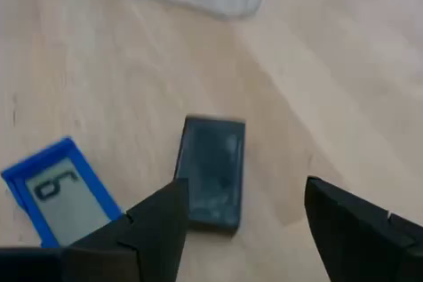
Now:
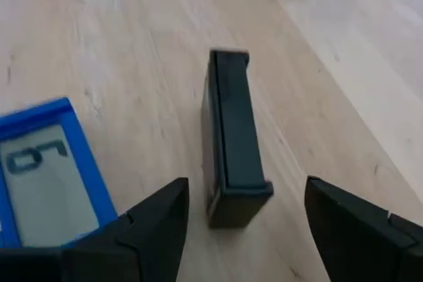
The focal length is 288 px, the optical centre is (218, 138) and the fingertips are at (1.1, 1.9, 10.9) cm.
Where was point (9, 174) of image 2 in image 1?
[39, 202]
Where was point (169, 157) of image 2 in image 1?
[146, 166]
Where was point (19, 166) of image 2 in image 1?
[45, 194]
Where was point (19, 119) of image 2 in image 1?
[37, 160]
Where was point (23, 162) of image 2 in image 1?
[47, 190]
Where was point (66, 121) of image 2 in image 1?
[72, 155]
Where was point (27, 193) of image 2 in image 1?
[55, 214]
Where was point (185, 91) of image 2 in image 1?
[154, 112]
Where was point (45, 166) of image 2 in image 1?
[63, 191]
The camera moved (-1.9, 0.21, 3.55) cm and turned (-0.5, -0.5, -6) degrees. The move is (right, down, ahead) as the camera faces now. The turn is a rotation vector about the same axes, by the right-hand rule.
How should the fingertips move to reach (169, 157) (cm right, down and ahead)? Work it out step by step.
Same point in image 1: (146, 166)
Lens distortion: small
Without the rotation = (146, 166) rotated by (0.5, 0.5, 6) degrees = (146, 156)
Parallax in x = 146 - 169 = -23 px
Pixels from centre = 146 - 218 = -72 px
Depth = (focal length * move right - pixels from centre * move ahead) / parallax = (288 * (-1.9) - (-72) * 3.55) / (-23) = (-547.2 - (-255.6)) / (-23) = -291.6 / (-23) = 12.7 cm
Right of the camera = (x - centre x) * depth / focal length = (169 - 218) * 12.7 / 288 = -2.2 cm
Down from the camera = (y - centre y) * depth / focal length = (157 - 138) * 12.7 / 288 = 0.8 cm
From the fingertips = (right, down, depth) - fingertips = (-2.2, 0.8, 12.7) - (1.1, 1.9, 10.9) = (-3.3, -1.1, 1.8) cm
Is that point where the fingertips would close? no
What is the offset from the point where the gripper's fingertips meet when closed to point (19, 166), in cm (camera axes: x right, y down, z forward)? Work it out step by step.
Same point in image 1: (45, 194)
Lens distortion: too large to triangulate
Estimated depth ~ 9.7 cm
Right of the camera = (x - centre x) * depth / focal length = (19 - 218) * 9.7 / 288 = -6.7 cm
Down from the camera = (y - centre y) * depth / focal length = (166 - 138) * 9.7 / 288 = 0.9 cm
From the fingertips = (right, down, depth) - fingertips = (-6.7, 0.9, 9.7) - (1.1, 1.9, 10.9) = (-7.8, -1.0, -1.2) cm
Is that point where the fingertips would close? no
